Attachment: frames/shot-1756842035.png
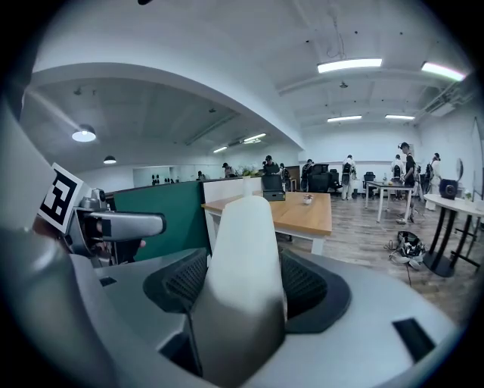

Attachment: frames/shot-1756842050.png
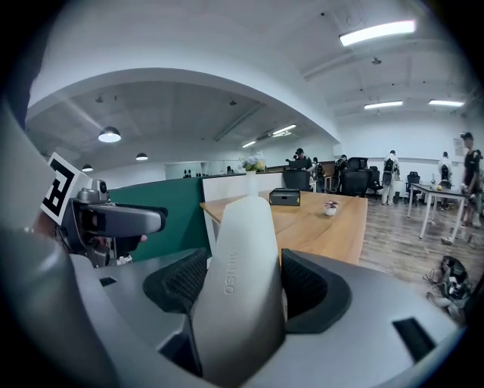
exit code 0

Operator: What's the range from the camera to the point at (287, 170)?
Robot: roughly 150.3 centimetres
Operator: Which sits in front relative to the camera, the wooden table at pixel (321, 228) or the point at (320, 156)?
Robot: the wooden table at pixel (321, 228)
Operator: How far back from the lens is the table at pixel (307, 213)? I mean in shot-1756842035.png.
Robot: roughly 61.3 centimetres
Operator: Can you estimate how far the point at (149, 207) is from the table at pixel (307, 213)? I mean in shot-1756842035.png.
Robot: roughly 107.6 centimetres
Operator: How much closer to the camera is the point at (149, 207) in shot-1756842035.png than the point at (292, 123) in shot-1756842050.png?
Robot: 350.9 centimetres
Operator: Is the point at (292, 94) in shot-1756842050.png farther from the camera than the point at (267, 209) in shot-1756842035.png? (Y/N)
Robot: Y
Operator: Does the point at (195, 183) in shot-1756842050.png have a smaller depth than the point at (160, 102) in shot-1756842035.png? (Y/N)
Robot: Y
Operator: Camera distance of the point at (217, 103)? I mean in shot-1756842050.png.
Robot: roughly 303.3 centimetres
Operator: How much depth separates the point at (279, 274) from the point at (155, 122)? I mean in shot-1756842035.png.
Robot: roughly 314.7 centimetres
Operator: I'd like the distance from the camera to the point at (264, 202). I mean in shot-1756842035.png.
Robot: roughly 12.1 centimetres
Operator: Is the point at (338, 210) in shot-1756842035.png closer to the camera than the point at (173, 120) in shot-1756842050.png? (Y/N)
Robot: Y
